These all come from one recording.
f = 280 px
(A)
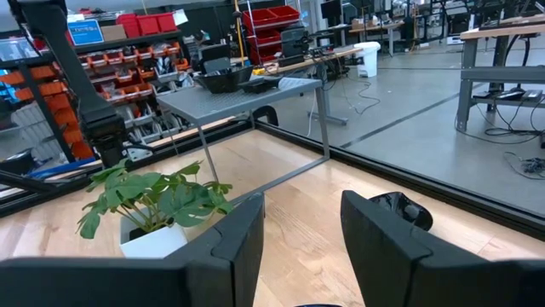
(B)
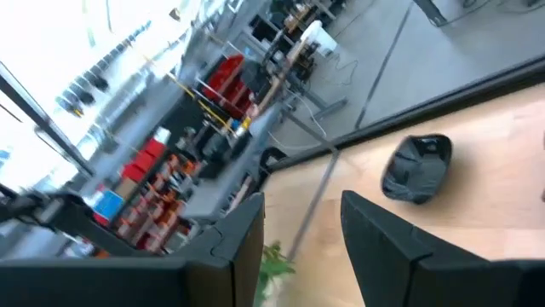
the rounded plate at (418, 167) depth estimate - 0.3 m
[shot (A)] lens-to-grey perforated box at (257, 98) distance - 0.4 m
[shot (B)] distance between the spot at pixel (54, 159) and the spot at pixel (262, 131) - 3.6 m
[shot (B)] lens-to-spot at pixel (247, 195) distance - 0.8 m
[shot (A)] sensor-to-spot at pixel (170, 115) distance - 2.2 m
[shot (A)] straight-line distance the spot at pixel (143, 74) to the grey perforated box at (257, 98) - 1.9 m
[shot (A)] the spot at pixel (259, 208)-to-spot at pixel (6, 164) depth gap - 2.8 m
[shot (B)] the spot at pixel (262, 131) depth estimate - 0.5 m
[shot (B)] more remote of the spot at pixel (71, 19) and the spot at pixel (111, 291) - the spot at pixel (71, 19)
